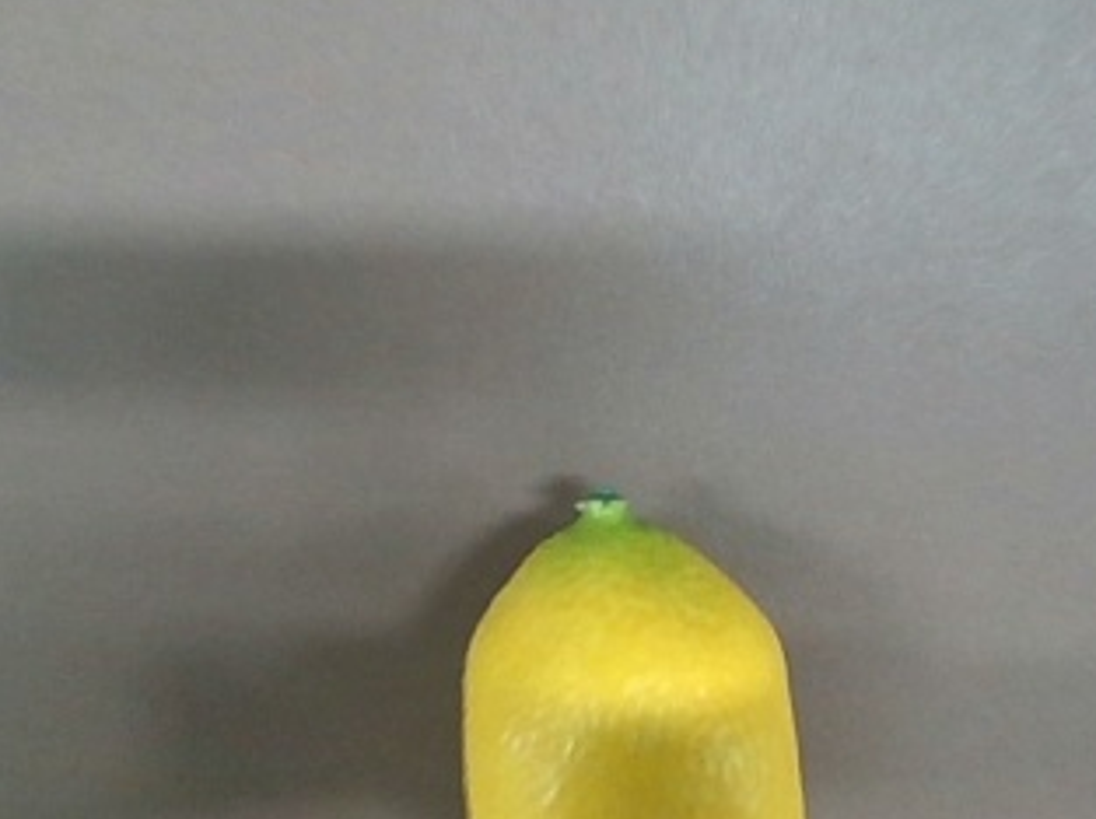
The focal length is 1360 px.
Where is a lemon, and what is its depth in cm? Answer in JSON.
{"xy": [632, 747], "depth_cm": 20.8}
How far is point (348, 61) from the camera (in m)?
0.245
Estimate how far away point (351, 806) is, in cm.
26.6
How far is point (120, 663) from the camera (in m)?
0.261
